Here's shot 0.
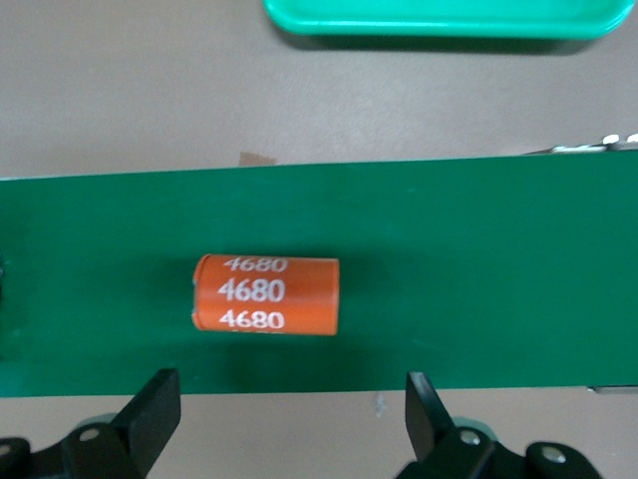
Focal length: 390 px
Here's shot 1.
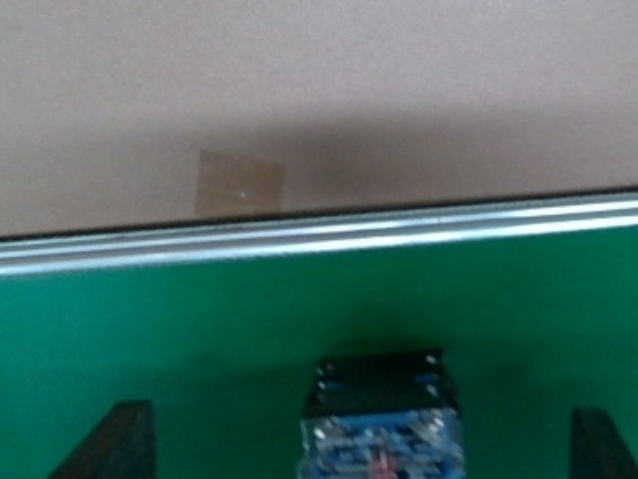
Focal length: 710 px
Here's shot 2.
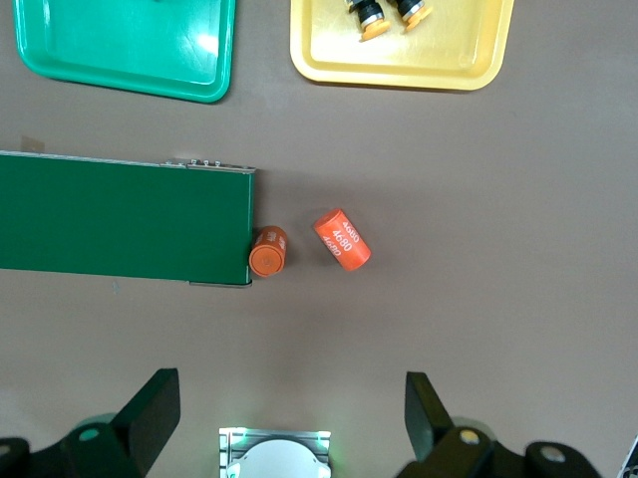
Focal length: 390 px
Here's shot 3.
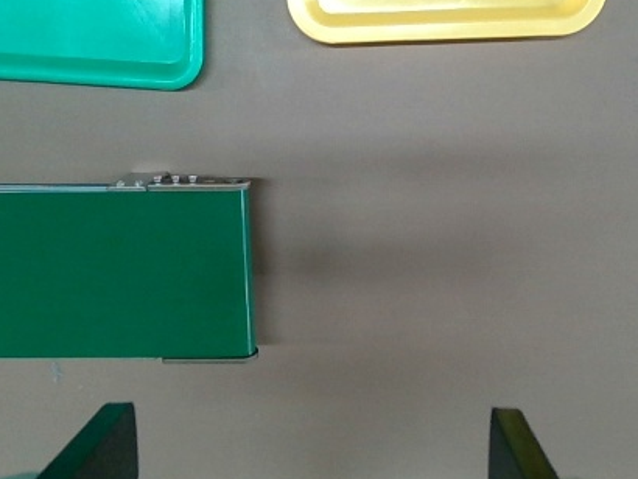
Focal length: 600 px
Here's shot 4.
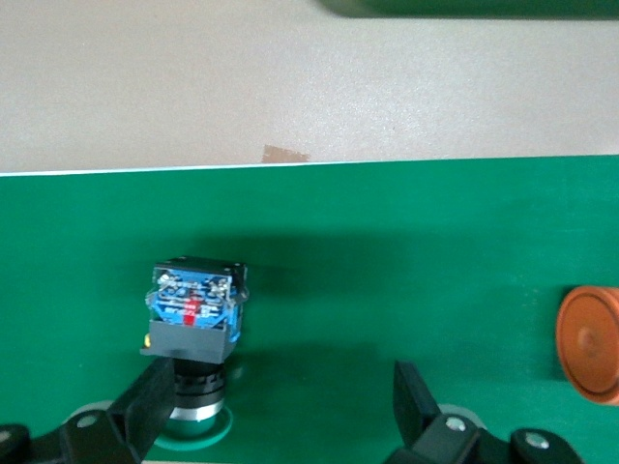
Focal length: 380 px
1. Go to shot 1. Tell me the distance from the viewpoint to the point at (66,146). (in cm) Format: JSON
{"result_cm": 25.1}
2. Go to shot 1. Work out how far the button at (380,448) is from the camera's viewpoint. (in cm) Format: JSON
{"result_cm": 15.8}
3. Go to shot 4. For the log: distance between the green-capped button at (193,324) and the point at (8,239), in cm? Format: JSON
{"result_cm": 11.0}
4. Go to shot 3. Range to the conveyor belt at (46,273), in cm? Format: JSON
{"result_cm": 52.3}
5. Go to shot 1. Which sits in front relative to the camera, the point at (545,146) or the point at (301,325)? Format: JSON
{"result": "point at (301,325)"}
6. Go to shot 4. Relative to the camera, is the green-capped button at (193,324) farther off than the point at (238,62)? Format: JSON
{"result": false}
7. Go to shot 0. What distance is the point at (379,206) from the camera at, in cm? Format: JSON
{"result_cm": 23.6}
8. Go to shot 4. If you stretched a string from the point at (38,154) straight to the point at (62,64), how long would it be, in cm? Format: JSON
{"result_cm": 6.1}
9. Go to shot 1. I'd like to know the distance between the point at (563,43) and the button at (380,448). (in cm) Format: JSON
{"result_cm": 14.0}
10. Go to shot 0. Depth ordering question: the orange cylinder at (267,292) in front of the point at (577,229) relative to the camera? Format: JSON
{"result": true}
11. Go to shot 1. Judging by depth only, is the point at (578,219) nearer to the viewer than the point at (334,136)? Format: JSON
{"result": true}
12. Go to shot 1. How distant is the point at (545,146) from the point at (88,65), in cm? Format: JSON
{"result_cm": 15.4}
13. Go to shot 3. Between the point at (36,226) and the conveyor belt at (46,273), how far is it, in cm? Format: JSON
{"result_cm": 4.1}
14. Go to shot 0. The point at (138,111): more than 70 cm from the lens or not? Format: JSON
{"result": false}
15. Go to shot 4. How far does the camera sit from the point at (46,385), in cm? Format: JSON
{"result_cm": 19.1}
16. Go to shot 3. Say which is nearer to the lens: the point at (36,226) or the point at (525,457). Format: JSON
{"result": "point at (525,457)"}
